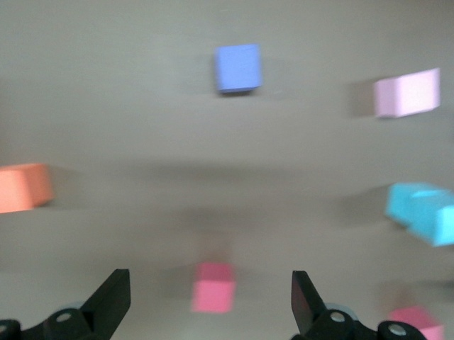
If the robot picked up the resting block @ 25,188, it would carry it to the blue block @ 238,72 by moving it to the right in the frame.
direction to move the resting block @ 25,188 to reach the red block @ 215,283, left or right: right
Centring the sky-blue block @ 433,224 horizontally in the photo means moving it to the left.
